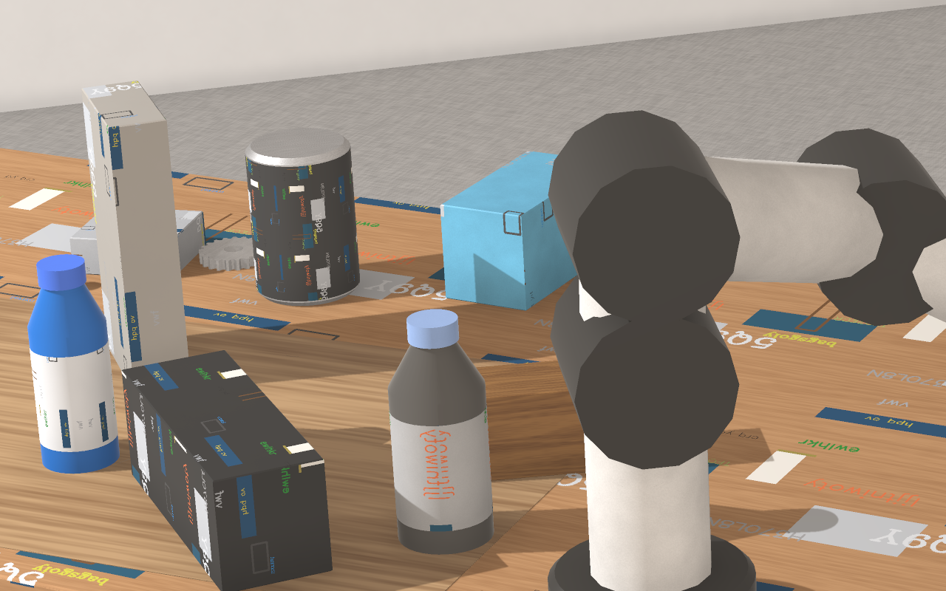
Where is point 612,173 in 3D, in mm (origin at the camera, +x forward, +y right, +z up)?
(1780, 72, 63)

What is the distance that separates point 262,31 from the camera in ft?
18.236

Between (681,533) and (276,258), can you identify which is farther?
(276,258)

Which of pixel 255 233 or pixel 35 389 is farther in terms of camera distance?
pixel 255 233

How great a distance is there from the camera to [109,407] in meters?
2.158

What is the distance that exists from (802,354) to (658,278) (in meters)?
0.500

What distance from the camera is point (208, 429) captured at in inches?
79.85

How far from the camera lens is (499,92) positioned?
546.6 cm

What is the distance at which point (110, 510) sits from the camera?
6.898ft

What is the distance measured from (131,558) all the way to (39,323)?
181 mm

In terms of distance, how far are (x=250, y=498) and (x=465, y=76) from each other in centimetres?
362.1

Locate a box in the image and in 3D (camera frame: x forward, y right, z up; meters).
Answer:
(134, 224), at (2.235, -0.220, 0.046)

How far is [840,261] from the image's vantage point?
6.298ft

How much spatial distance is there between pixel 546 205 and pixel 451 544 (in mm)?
427

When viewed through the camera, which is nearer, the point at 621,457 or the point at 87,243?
the point at 621,457

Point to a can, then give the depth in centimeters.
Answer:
(302, 216), 238.3 centimeters

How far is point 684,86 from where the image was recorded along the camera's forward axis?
5.445 metres

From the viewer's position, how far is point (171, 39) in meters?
5.532

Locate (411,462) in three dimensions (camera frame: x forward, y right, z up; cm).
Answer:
(200.2, -3.6, -9.7)
